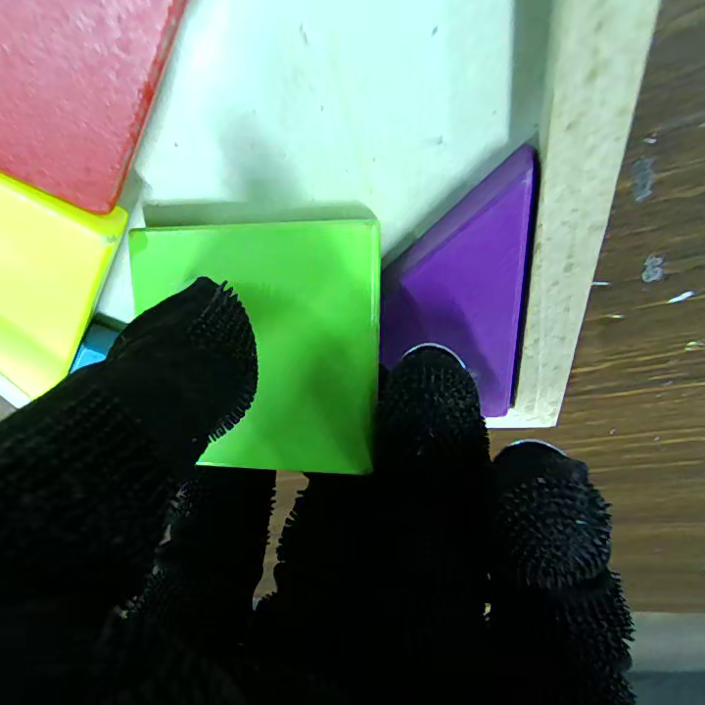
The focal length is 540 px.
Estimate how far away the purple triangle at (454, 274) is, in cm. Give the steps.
Physical span ≈ 2.5 cm
Endpoints: (389, 266), (528, 283)
Span in pixels = √((528 - 389)² + (283 - 266)²) = 140 px
Depth = focal length · physical span / span in pixels = 540 · 2.5 / 140 = 9.6 cm
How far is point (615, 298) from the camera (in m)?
0.11
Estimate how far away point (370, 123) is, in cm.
8.0
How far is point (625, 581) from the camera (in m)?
0.25
